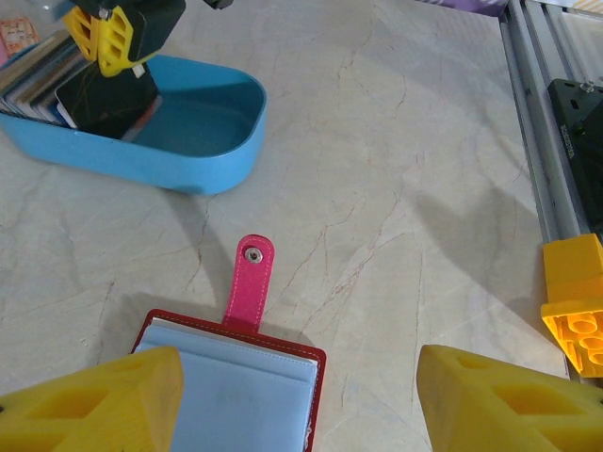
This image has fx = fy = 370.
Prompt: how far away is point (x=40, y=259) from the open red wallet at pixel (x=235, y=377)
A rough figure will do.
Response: 145 millimetres.

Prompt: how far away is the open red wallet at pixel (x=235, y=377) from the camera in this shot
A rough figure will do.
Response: 191 millimetres.

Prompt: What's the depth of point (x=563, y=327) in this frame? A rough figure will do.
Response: 217 millimetres.

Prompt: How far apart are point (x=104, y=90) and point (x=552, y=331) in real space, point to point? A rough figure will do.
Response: 327 millimetres.

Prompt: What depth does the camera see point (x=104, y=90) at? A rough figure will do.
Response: 250 millimetres.

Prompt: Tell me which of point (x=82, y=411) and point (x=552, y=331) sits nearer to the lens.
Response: Point (x=82, y=411).

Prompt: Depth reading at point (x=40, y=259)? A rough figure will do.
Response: 228 millimetres.

